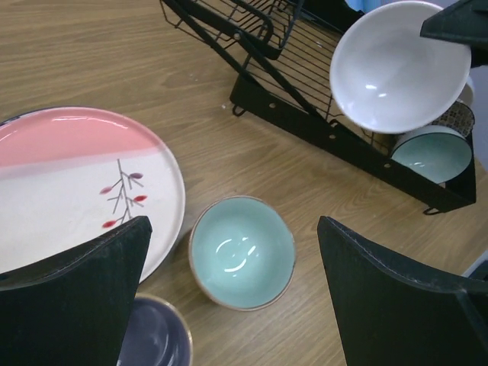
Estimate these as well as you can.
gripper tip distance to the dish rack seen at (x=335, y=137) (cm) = 31.2
